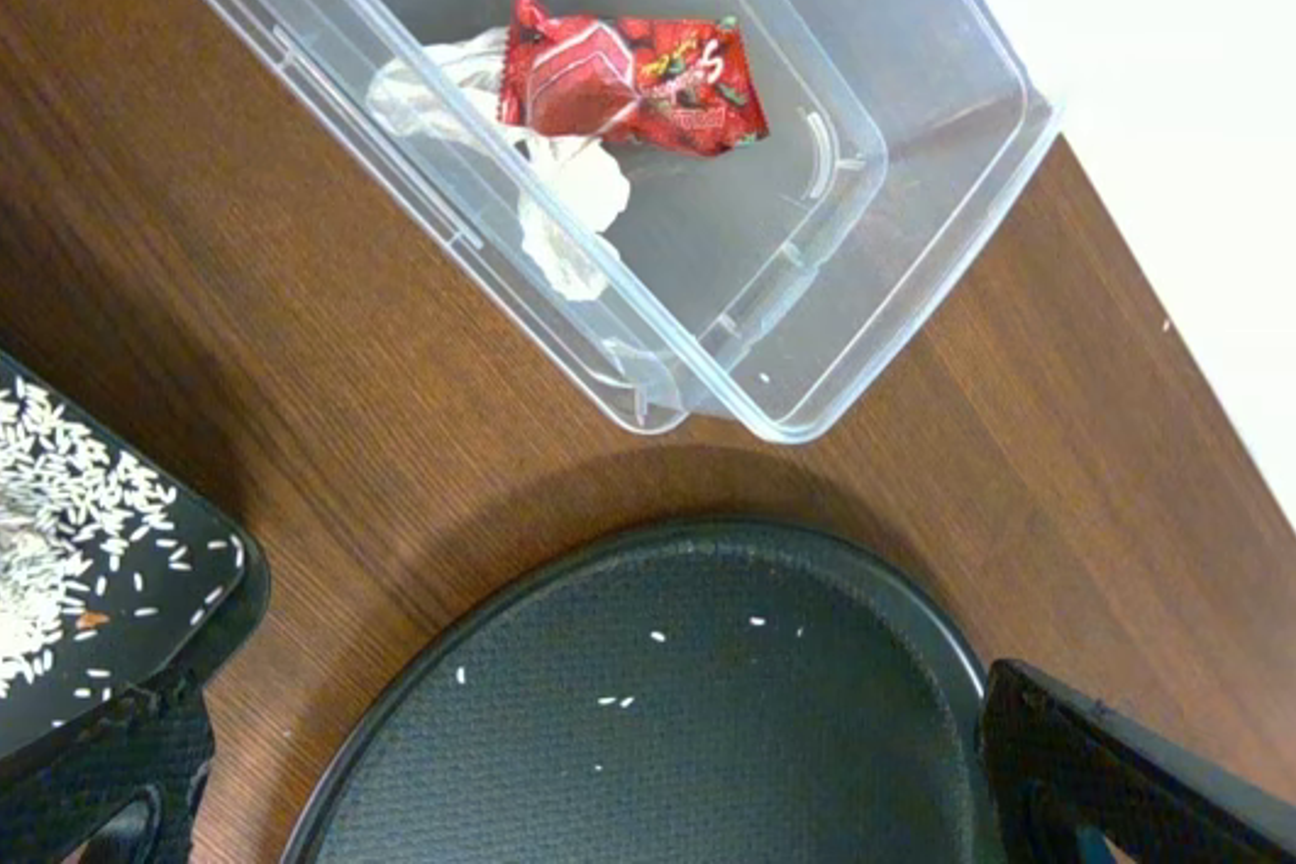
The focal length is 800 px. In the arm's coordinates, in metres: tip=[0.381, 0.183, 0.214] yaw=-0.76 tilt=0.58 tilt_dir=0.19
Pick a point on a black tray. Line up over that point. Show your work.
Black tray: pixel (189, 645)
Going straight down, the gripper lands at: (391, 514)
Offset right in the picture ~ -0.068 m
Offset up in the picture ~ -0.043 m
Picture right, in the arm's axes = (cos(yaw), sin(yaw)) = (cos(-0.76), sin(-0.76)) = (0.725, -0.689)
Picture up, in the arm's axes = (-sin(yaw), cos(yaw)) = (0.689, 0.725)
Move = offset right * picture right + offset up * picture up = -0.068 * (0.725, -0.689) + (-0.043) * (0.689, 0.725) = (-0.079, 0.016) m
Goal = tip + move = (0.381, 0.183) + (-0.079, 0.016) = (0.302, 0.199) m
Distance to move = sqrt((-0.079)**2 + 0.016**2) = 0.081 m
Lined up already (within 0.02 m)? 0.081 >= 0.02, so no
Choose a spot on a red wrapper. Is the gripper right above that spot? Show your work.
Red wrapper: pixel (623, 81)
Going straight down, the gripper lands at: (391, 514)
Offset right in the picture ~ 0.078 m
Offset up in the picture ~ 0.165 m
Picture right, in the arm's axes = (cos(yaw), sin(yaw)) = (cos(-0.76), sin(-0.76)) = (0.725, -0.689)
Picture up, in the arm's axes = (-sin(yaw), cos(yaw)) = (0.689, 0.725)
Move = offset right * picture right + offset up * picture up = 0.078 * (0.725, -0.689) + 0.165 * (0.689, 0.725) = (0.170, 0.066) m
Goal = tip + move = (0.381, 0.183) + (0.170, 0.066) = (0.551, 0.249) m
Distance to move = sqrt(0.170**2 + 0.066**2) = 0.182 m
Lined up (within 0.02 m)? 0.182 >= 0.02, so no
